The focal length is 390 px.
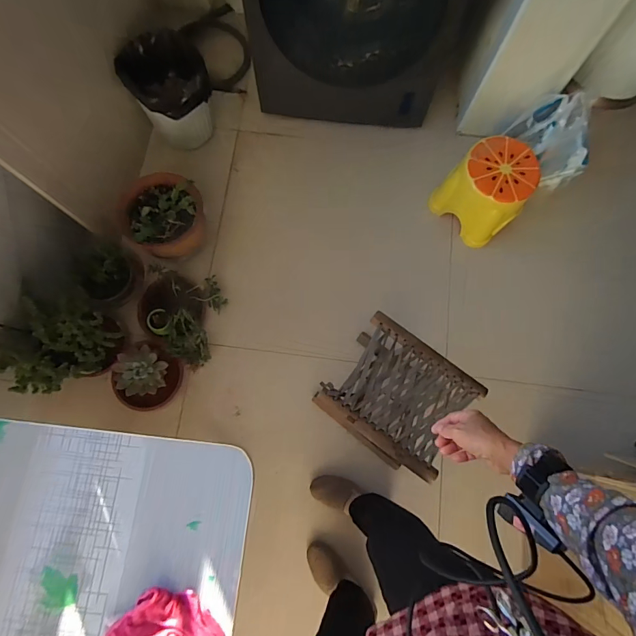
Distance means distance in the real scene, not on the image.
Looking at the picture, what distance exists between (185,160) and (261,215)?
0.333 metres

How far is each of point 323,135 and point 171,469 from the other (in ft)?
4.061

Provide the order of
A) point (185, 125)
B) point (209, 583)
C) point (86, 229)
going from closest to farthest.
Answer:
point (209, 583) < point (86, 229) < point (185, 125)

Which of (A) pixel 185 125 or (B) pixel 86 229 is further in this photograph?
(A) pixel 185 125

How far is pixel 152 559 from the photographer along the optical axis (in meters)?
0.678

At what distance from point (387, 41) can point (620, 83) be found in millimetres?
900

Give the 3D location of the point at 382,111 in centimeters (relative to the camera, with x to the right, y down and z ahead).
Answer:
(22.6, -72.3, 135.8)

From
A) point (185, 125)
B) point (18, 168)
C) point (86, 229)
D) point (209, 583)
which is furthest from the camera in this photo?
point (185, 125)

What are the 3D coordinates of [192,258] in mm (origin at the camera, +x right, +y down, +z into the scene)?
(-426, -200, 1311)

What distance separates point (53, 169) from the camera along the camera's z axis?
103.9 cm

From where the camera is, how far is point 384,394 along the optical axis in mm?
934

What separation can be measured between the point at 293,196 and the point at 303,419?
810mm

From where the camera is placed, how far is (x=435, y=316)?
51.82 inches

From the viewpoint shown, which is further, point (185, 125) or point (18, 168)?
point (185, 125)

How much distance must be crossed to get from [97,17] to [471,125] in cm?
126.9

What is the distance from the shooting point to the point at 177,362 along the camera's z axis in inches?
47.76

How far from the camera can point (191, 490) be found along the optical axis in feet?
2.312

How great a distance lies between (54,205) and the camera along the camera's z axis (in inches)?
42.28

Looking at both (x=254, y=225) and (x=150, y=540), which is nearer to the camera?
(x=150, y=540)

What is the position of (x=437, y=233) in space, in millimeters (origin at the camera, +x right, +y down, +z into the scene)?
(430, -303, 1393)

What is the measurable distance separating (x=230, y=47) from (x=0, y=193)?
1040 millimetres

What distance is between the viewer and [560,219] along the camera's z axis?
135.8cm

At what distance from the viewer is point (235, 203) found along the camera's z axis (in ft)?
4.580
